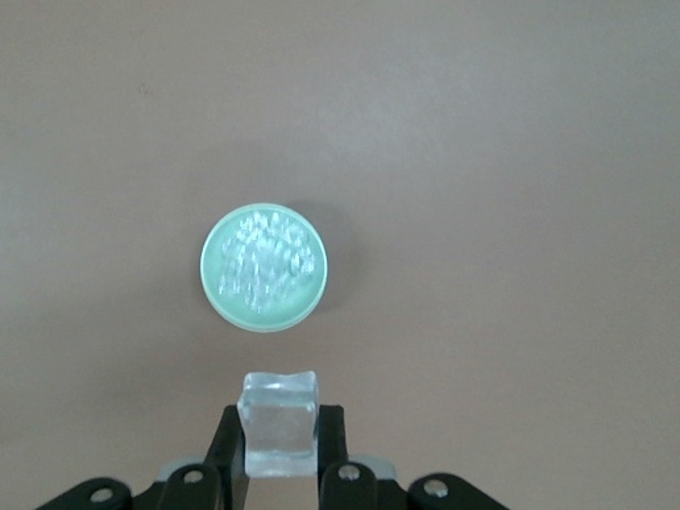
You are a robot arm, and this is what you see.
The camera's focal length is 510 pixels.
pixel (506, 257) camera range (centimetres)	60
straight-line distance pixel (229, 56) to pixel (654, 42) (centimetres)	47
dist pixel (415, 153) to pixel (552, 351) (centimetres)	28
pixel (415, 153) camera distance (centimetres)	58
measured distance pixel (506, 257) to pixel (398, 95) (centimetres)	22
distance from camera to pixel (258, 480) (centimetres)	63
